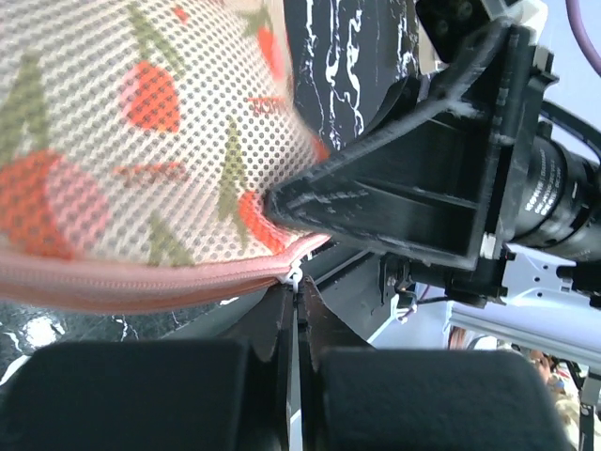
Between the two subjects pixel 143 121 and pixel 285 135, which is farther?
pixel 285 135

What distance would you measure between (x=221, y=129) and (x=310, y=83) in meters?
0.24

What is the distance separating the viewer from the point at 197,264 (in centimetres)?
10.5

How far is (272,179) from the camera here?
13.1cm

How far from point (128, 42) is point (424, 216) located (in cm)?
11.9

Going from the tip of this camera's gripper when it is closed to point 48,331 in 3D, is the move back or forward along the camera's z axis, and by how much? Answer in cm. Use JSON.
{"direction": "forward", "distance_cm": 4.3}

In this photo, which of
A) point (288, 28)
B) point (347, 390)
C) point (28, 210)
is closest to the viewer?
point (347, 390)

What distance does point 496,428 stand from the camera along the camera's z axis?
2.9 centimetres

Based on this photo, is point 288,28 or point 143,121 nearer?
point 143,121

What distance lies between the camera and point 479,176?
0.14 metres

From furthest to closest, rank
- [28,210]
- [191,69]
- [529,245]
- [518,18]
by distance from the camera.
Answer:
1. [529,245]
2. [518,18]
3. [191,69]
4. [28,210]

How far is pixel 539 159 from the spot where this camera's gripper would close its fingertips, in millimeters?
122

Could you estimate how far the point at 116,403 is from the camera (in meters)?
0.03

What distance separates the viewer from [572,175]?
0.566 ft

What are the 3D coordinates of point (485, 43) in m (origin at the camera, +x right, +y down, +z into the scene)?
(0.073, -0.074, 0.145)

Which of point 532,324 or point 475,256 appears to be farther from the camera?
point 532,324

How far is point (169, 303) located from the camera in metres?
0.11

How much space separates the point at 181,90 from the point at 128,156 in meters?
0.03

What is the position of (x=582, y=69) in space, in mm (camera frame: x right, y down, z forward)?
(479, -273, 618)

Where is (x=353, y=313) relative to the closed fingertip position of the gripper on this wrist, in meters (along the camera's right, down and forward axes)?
(0.067, 0.088, 0.315)

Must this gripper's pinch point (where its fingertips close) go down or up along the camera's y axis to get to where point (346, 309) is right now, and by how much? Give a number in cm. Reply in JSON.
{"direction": "down", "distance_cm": 7.9}

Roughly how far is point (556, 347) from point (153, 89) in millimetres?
813

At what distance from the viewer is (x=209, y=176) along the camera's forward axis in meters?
0.11

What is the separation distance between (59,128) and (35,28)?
2.6 cm

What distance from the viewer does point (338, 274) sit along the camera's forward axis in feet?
1.41

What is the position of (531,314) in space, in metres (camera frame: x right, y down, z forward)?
(0.461, 0.172, 0.729)

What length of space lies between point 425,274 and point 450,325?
40.8 cm
